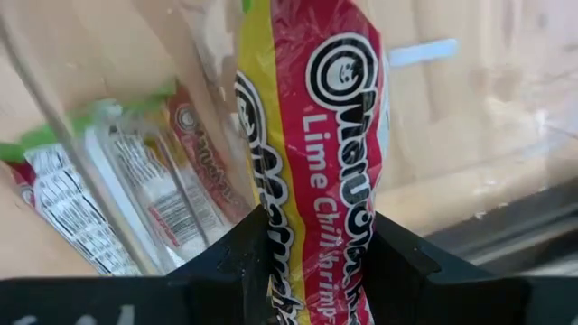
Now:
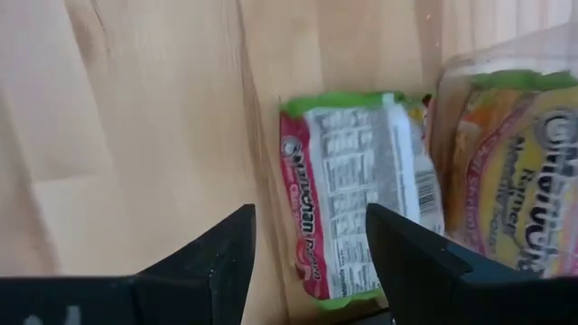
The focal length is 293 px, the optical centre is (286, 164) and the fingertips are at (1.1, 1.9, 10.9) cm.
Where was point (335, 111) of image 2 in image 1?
[39, 152]
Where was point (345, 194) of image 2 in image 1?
[91, 234]
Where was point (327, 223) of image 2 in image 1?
[88, 262]
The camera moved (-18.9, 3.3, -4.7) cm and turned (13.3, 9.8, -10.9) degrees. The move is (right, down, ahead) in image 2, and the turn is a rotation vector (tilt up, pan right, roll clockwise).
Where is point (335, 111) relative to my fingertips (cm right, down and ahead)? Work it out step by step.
In image 1: (39, 152)
Lens distortion: small
With the camera's turn undone = (39, 152) rotated by (-13.3, -9.8, 10.9) degrees = (-60, 163)
Disparity in x = -60 − 335 = -395 px
Pixels from centre = -60 − 286 = -346 px
Depth = (focal length × move right − pixels from centre × move ahead) ÷ disparity = (293 × (-18.9) − (-346) × (-4.7)) ÷ (-395) = (-5537.7 − 1626.2) ÷ (-395) = -7163.9 ÷ (-395) = 18.1 cm
Right of the camera = (x − centre x) × depth ÷ focal length = (335 − 286) × 18.1 ÷ 293 = 3.0 cm
Down from the camera = (y − centre y) × depth ÷ focal length = (111 − 164) × 18.1 ÷ 293 = -3.3 cm
From the fingertips = (right, down, depth) − fingertips = (3.0, -3.3, 18.1) − (1.1, 1.9, 10.9) = (1.9, -5.2, 7.2) cm
Would the fingertips close on that exact spot? no
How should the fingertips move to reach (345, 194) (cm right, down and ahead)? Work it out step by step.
In image 1: (91, 234)
Lens distortion: small
With the camera's turn undone = (91, 234) rotated by (-13.3, -9.8, 10.9) degrees = (-32, 274)
Disparity in x = -32 − 345 = -377 px
Pixels from centre = -32 − 286 = -318 px
Depth = (focal length × move right − pixels from centre × move ahead) ÷ disparity = (293 × (-18.9) − (-318) × (-4.7)) ÷ (-377) = (-5537.7 − 1494.6) ÷ (-377) = -7032.3 ÷ (-377) = 18.7 cm
Right of the camera = (x − centre x) × depth ÷ focal length = (345 − 286) × 18.7 ÷ 293 = 3.8 cm
Down from the camera = (y − centre y) × depth ÷ focal length = (194 − 164) × 18.7 ÷ 293 = 1.9 cm
From the fingertips = (right, down, depth) − fingertips = (3.8, 1.9, 18.7) − (1.1, 1.9, 10.9) = (2.7, 0.0, 7.8) cm
Would the fingertips close on that exact spot? no
